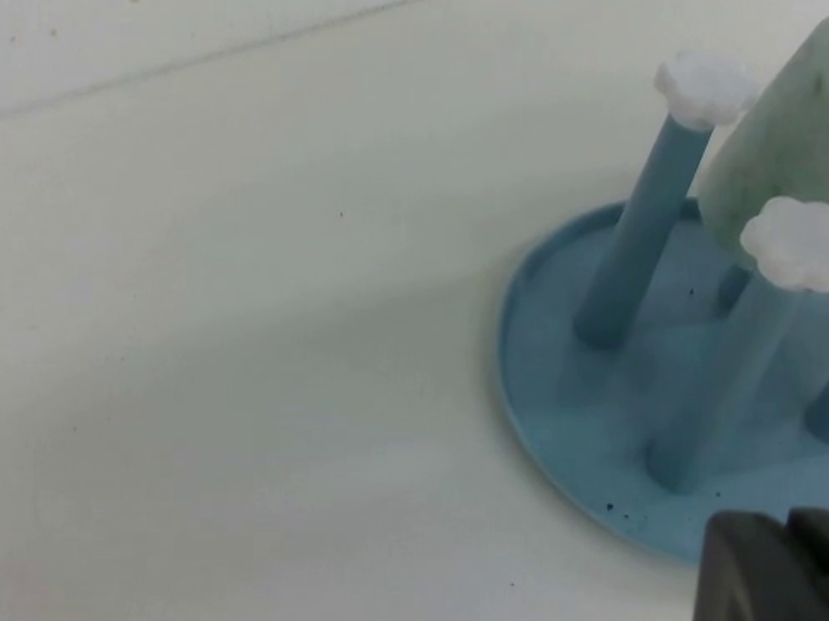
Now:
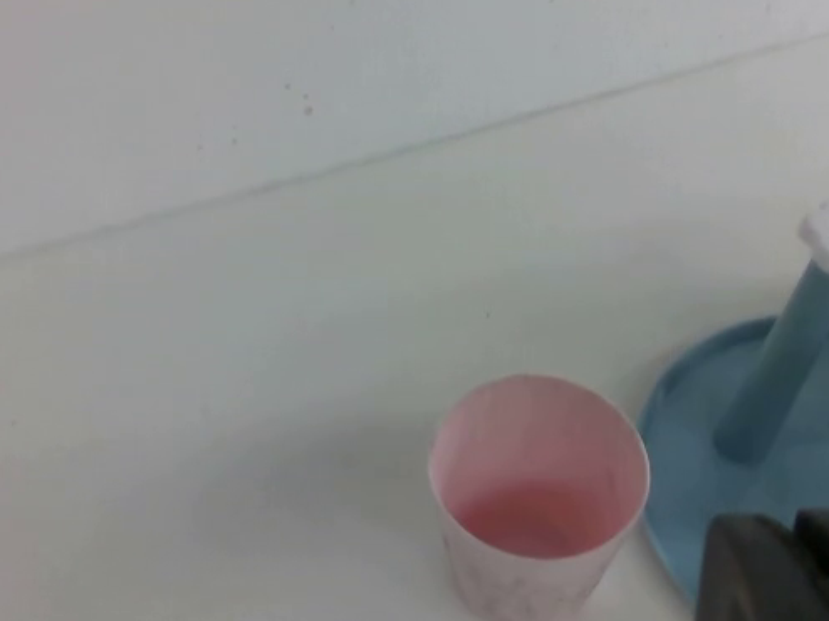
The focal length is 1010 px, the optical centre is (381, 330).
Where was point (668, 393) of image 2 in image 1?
[527, 283]
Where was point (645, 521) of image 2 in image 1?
[507, 408]
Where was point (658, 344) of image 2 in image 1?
[516, 237]
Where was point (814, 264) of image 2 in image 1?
[671, 118]
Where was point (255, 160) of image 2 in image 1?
[80, 54]
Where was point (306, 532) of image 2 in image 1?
[153, 446]
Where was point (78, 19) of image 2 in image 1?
out of view
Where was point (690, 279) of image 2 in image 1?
[545, 171]
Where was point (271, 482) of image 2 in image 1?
[112, 396]
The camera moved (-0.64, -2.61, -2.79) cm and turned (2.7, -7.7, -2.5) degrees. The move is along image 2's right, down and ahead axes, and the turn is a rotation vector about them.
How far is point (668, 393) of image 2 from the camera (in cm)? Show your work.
Same point in image 1: (527, 283)
Lens distortion: small
With the camera's turn undone = (527, 283) rotated by (-2.7, 7.7, 2.5) degrees = (670, 340)
Disparity in y = 340 - 393 = -53 px
Pixels from centre = 340 - 330 = 10 px
Depth = (focal length * move down - pixels from centre * move ahead) / disparity = (1010 * (-2.61) - 10 * (-2.79)) / (-53) = (-2636.1 - (-27.9)) / (-53) = -2608.2 / (-53) = 49.2 cm
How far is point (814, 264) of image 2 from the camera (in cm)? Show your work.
Same point in image 1: (671, 118)
Lens distortion: small
With the camera's turn undone = (671, 118) rotated by (-2.7, 7.7, 2.5) degrees = (830, 174)
Disparity in y = 174 - 264 = -90 px
Pixels from centre = 174 - 330 = -156 px
Depth = (focal length * move down - pixels from centre * move ahead) / disparity = (1010 * (-2.61) - (-156) * (-2.79)) / (-90) = (-2636.1 - 435.24) / (-90) = -3071.34 / (-90) = 34.1 cm
